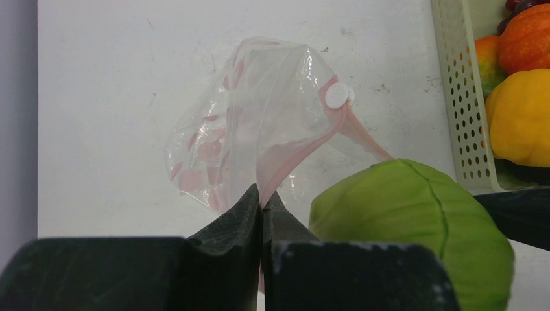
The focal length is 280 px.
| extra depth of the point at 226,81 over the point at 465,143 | 8.4 centimetres. |
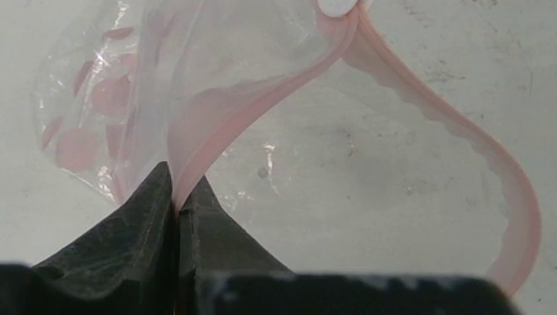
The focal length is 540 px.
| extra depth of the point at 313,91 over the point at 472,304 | 34.0 centimetres. |
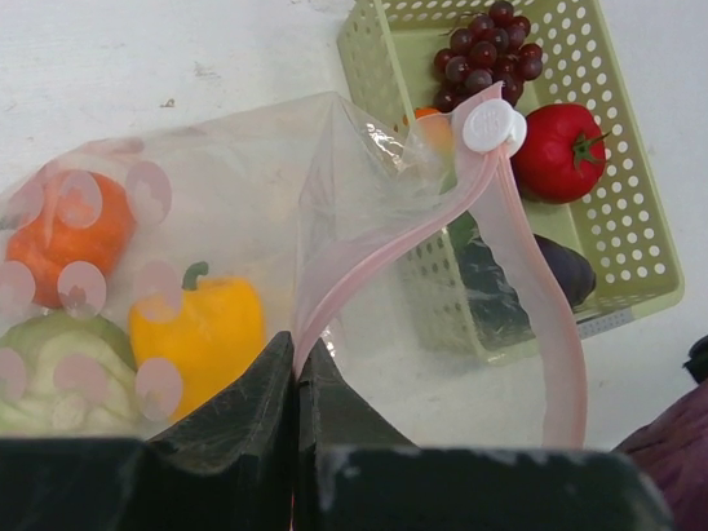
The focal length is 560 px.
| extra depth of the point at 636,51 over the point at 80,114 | 24.2 centimetres. |
